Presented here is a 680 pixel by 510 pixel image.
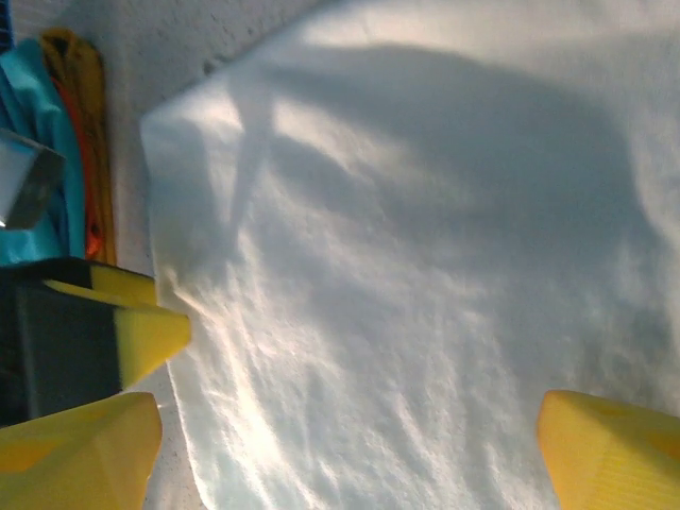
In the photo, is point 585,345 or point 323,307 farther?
point 323,307

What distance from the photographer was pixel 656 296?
0.100 metres

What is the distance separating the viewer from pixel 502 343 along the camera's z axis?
0.425 feet

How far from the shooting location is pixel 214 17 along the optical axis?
0.215 m

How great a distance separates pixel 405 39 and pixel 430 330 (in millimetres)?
97

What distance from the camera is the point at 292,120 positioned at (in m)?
0.167

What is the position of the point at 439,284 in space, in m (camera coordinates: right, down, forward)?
(0.033, 0.008, 0.142)

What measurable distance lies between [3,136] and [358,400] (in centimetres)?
19.0

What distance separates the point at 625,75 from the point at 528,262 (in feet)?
0.170

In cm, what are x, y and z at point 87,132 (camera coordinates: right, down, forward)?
(-20.3, -10.1, 32.9)

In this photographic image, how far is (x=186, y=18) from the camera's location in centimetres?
23.4

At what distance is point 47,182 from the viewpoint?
8.09 inches

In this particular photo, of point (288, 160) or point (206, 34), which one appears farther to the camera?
point (206, 34)

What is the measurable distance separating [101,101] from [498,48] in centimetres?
32.6

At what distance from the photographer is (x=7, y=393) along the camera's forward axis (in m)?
0.159

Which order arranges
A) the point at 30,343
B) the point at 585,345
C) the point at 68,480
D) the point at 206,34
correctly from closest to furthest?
1. the point at 68,480
2. the point at 585,345
3. the point at 30,343
4. the point at 206,34

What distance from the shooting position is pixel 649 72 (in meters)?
0.095
